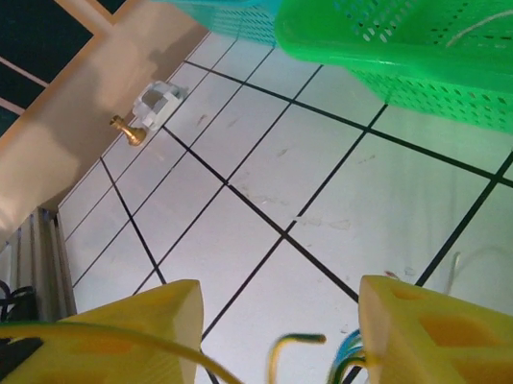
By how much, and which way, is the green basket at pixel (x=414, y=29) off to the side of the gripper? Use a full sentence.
The sideways correction needed to align the end effector with the green basket at pixel (x=414, y=29) is 4.4 inches to the right.
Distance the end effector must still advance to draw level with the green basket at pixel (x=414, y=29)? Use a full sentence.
In the gripper's forward direction, the gap from the tips to the green basket at pixel (x=414, y=29) measures 9.8 inches.
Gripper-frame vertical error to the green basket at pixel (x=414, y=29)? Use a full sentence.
The vertical component of the green basket at pixel (x=414, y=29)'s offset from the gripper axis, in the wrist image, is 1.2 inches up.
